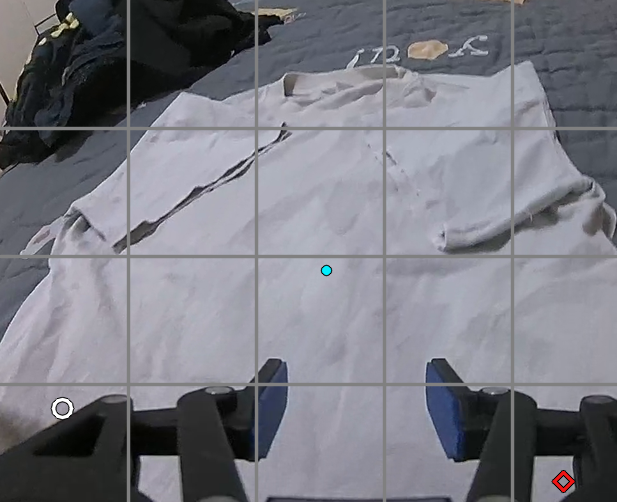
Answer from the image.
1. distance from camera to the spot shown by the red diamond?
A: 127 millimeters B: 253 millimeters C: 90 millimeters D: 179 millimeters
D
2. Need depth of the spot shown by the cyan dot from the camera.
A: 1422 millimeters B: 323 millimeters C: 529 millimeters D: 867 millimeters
B
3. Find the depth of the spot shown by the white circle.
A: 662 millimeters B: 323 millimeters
B
